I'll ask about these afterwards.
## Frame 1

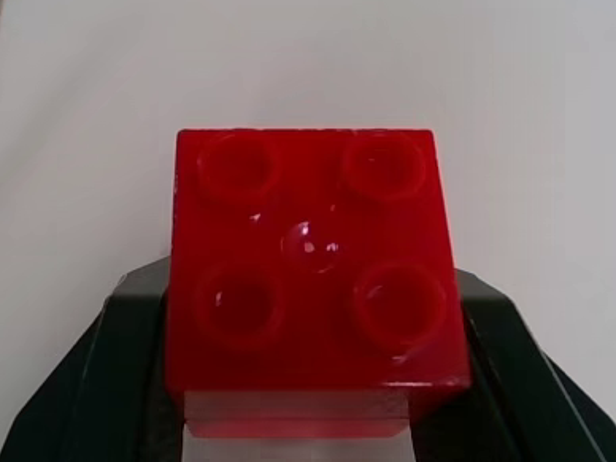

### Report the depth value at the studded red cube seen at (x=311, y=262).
71 millimeters

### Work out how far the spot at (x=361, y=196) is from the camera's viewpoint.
74 millimeters

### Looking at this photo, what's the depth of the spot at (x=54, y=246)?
115 millimeters

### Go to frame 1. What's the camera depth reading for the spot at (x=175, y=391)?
65 millimeters

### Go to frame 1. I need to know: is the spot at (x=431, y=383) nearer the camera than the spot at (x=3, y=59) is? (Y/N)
Y

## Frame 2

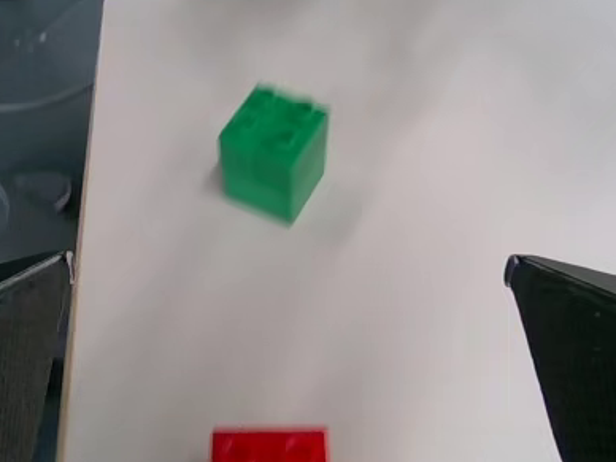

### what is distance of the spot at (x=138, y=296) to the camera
226 millimeters

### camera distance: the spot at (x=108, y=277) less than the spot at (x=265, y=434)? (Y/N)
N

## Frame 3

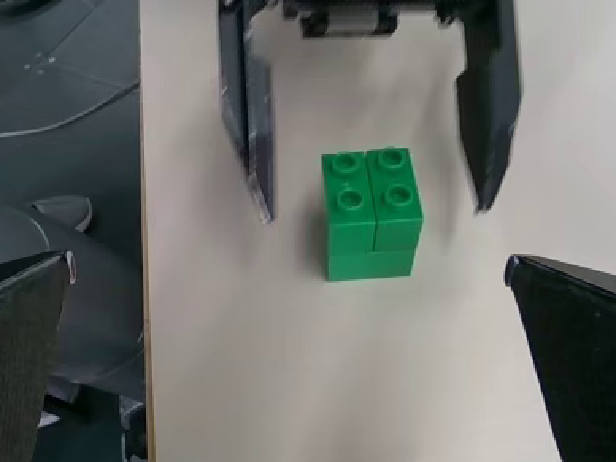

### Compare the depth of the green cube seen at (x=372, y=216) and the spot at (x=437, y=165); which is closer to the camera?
The green cube seen at (x=372, y=216)

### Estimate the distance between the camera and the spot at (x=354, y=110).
285 millimeters

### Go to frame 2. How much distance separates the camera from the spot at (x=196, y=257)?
237 millimeters

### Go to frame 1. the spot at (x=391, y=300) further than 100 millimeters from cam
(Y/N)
N

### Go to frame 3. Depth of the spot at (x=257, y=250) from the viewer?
245 millimeters

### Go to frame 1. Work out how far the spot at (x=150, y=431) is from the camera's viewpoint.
59 millimeters

